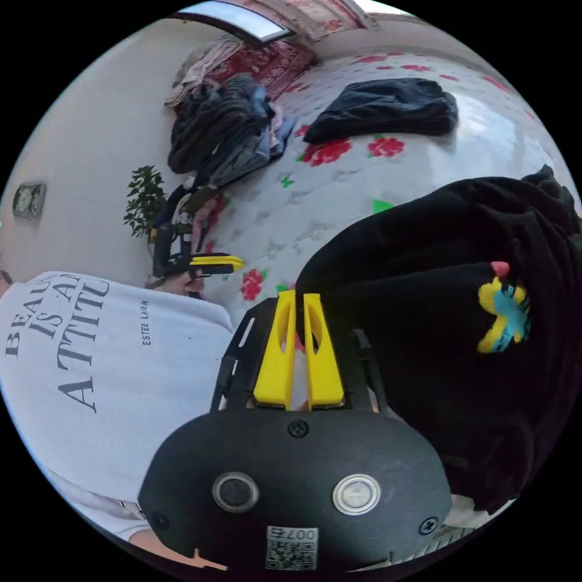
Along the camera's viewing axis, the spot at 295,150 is fifteen inches out.
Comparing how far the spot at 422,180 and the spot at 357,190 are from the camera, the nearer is the spot at 422,180.
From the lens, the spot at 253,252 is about sixteen inches away.
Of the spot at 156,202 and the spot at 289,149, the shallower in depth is the spot at 289,149.
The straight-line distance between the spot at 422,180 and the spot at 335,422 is fourteen inches.
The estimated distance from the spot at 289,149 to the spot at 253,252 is fourteen inches.
